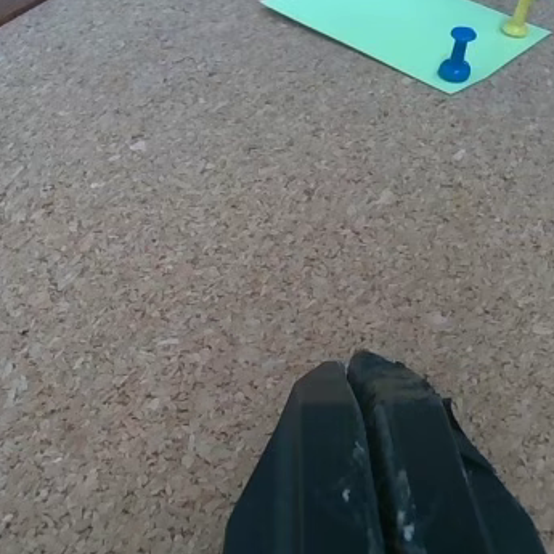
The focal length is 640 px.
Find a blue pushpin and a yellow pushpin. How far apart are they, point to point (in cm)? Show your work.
Blue pushpin: at (458, 55), depth ≈ 17.1 cm
Yellow pushpin: at (522, 5), depth ≈ 18.5 cm
Offset across the image ≈ 3.1 cm
Depth offset = 18.5 - 17.1 = 1.4 cm
Total distance = sqrt(offset across the image^2 + depth offset^2) = sqrt(3.1^2 + 1.4^2) = 3.4 cm
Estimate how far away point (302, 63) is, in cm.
18.0
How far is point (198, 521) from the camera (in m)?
0.094
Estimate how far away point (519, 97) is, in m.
0.169
